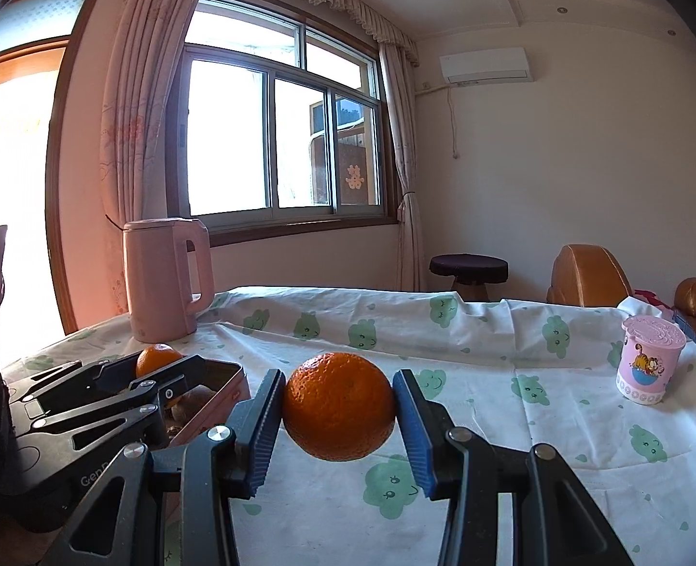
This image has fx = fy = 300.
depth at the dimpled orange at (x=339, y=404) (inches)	3.8
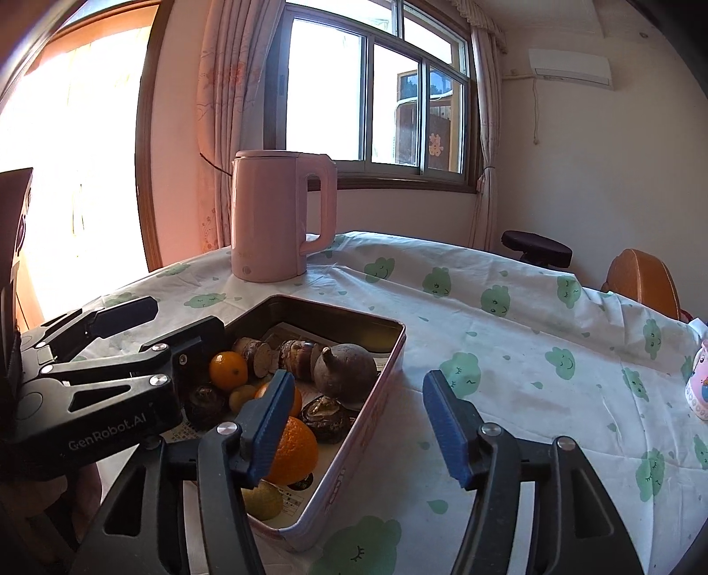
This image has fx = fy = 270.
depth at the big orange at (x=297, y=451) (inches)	5.1
